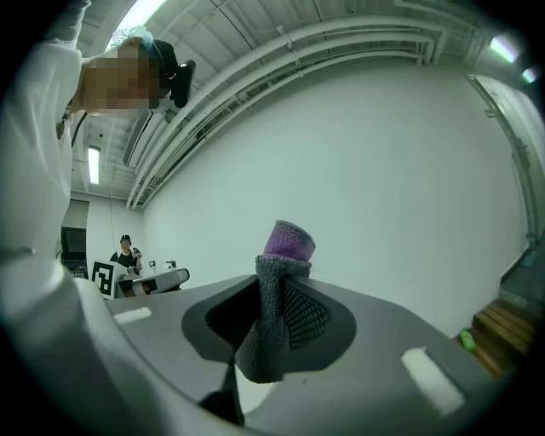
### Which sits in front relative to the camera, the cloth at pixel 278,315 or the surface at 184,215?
The cloth at pixel 278,315

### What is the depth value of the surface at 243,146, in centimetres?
111.7 centimetres

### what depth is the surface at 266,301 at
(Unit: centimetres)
9.2 centimetres

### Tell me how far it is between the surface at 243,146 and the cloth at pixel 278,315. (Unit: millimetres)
1276 millimetres

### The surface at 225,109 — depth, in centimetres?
118.0 centimetres

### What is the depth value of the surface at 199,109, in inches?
41.3 inches

